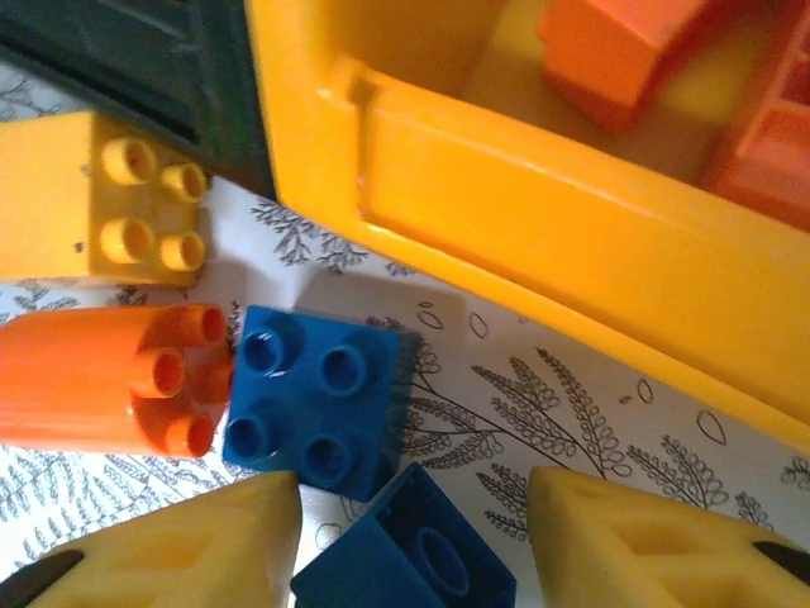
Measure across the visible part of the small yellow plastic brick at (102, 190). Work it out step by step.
Actual span ≈ 3.2 cm
Opposite edges: (100, 280), (105, 116)
Apparent span = √((105 − 100)² + (280 − 116)²) = 164 px
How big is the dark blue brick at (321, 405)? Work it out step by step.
Actual span ≈ 3.4 cm
Opposite edges: (232, 390), (404, 419)
Apparent span = √((404 − 232)² + (419 − 390)²) = 174 px
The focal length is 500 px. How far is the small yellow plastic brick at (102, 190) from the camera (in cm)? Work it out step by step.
Distance from the camera = focal length × actual span / apparent span = 500 × 3.2 / 164 = 9.8 cm
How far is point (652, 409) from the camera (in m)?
0.095
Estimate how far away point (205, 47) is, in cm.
6.6
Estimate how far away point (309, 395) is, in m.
0.091
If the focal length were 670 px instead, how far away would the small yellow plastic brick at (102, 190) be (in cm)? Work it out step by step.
Distance from the camera = focal length × actual span / apparent span = 670 × 3.2 / 164 = 13.1 cm
